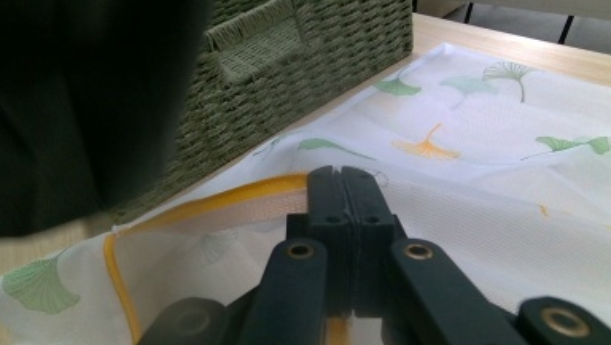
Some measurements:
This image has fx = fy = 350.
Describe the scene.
A black gripper with its jaws together is over a white, sheer-looking fabric item printed with green and yellow ginkgo leaves and edged in yellow. Behind it, a green woven basket sits on a light wooden surface. A dark, blurry shape fills the upper left.
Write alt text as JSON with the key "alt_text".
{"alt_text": "A black robotic gripper over white leaf-print fabric with yellow trim, beside a green woven basket on a light wooden surface."}
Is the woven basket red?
No, it's green.
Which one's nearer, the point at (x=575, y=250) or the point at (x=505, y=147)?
The point at (x=575, y=250)
